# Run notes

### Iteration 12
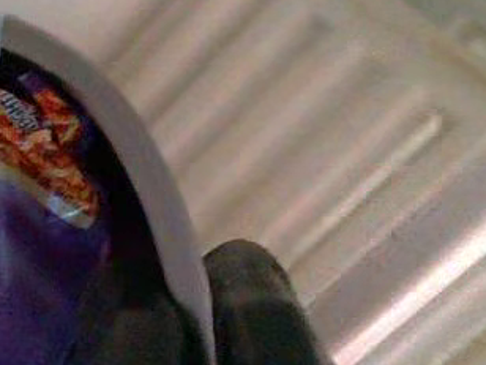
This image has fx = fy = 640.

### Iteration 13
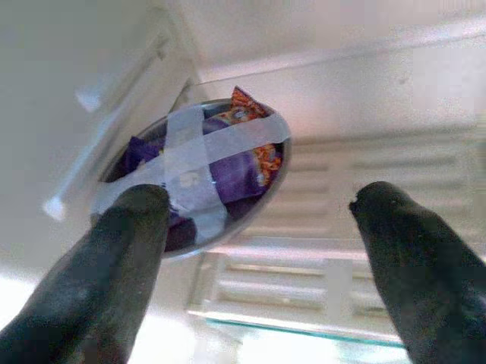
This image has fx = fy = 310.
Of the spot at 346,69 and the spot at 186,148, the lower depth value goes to the spot at 186,148.
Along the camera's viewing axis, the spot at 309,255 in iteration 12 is 0.25m out.
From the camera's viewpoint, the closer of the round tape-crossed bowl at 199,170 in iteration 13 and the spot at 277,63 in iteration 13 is the round tape-crossed bowl at 199,170 in iteration 13.
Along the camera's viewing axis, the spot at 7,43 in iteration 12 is 0.11m out.
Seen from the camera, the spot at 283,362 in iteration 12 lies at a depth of 0.06m.
